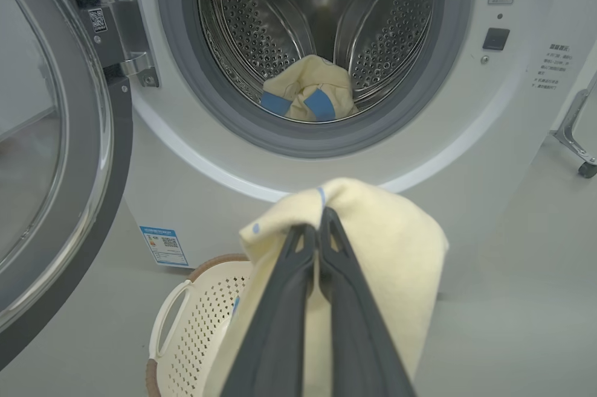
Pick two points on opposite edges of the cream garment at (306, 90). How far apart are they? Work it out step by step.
Real size ≈ 14.7 cm
Edge pixels: (260, 102), (349, 80)
Size in pixels = √((349 − 260)² + (102 − 80)²) = 92 px
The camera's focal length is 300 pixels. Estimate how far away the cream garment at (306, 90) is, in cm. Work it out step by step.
Distance from the camera = focal length × real size ÷ size in pixels = 300 × 14.7 ÷ 92 = 47.9 cm
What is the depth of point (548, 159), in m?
1.01
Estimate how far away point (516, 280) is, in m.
0.62
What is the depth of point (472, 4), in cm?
29.8
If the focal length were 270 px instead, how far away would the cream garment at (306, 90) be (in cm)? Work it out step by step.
Distance from the camera = focal length × real size ÷ size in pixels = 270 × 14.7 ÷ 92 = 43.1 cm
